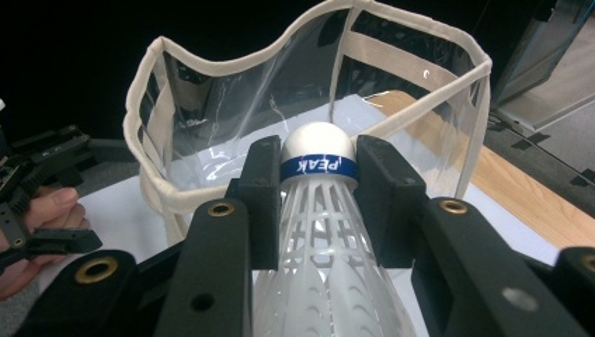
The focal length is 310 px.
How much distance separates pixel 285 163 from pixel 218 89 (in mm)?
187

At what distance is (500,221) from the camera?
1.162 ft

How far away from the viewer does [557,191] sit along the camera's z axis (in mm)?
1255

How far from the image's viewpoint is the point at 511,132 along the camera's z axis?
149.9 cm

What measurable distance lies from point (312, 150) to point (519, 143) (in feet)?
5.616

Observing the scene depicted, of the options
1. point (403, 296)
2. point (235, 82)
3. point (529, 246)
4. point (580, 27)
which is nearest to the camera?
point (235, 82)

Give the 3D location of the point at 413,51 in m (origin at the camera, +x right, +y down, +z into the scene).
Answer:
(0.118, -0.120, 0.307)

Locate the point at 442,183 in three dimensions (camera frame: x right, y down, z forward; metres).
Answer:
(0.190, 0.018, 0.393)

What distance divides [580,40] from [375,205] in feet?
9.657

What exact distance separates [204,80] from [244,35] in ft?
2.499

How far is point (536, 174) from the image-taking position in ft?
4.316

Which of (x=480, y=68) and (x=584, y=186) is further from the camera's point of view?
(x=584, y=186)

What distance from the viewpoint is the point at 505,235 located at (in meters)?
0.342

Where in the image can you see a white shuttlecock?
(319, 232)

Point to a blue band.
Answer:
[319, 166]

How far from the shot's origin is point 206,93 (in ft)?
0.884

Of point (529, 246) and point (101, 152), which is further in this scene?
point (529, 246)

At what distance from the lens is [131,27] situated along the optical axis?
0.749m

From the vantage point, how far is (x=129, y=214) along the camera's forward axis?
372mm
